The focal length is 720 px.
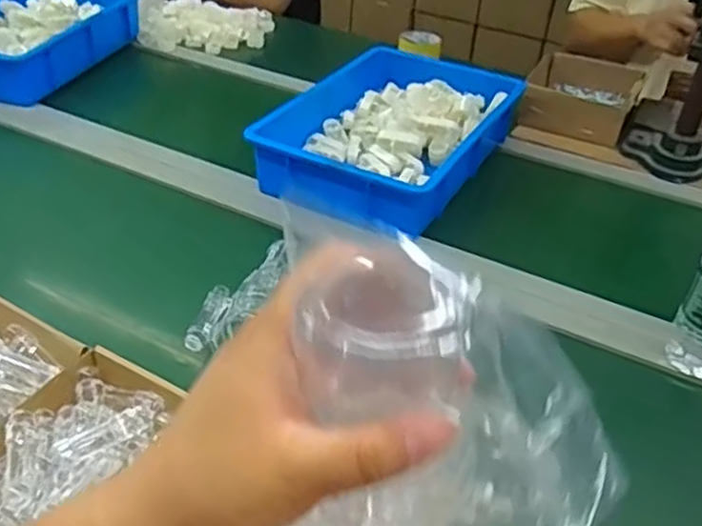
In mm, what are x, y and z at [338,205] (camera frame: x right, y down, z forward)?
(-17, -75, 930)

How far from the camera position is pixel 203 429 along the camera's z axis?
23.7cm

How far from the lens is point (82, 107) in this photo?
1.453 metres

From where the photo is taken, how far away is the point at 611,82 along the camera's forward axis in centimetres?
130.5

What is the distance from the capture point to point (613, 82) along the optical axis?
130.4 centimetres

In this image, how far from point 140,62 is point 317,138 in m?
0.556

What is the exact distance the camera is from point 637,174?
3.726ft

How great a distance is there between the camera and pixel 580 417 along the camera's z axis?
240mm

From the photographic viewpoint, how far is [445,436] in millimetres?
220

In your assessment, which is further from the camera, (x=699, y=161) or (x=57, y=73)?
(x=57, y=73)

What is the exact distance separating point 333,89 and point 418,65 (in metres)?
0.184

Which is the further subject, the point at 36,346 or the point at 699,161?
the point at 699,161

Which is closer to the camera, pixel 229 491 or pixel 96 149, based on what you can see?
pixel 229 491

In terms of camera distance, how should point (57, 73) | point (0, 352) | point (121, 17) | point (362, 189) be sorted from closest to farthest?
point (0, 352) → point (362, 189) → point (57, 73) → point (121, 17)

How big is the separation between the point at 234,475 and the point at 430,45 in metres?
1.305

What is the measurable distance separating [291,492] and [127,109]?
1393 millimetres

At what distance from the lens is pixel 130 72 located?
144.7 centimetres

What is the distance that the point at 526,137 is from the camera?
1232 mm

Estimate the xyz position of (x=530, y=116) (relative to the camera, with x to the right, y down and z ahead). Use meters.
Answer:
(0.314, -0.256, 1.261)

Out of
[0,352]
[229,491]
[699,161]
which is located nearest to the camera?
[229,491]

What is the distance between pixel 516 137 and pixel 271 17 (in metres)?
0.675

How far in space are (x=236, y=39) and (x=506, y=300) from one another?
0.896m

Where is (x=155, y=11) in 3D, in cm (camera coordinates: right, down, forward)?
(-41.8, -53.8, 153.0)
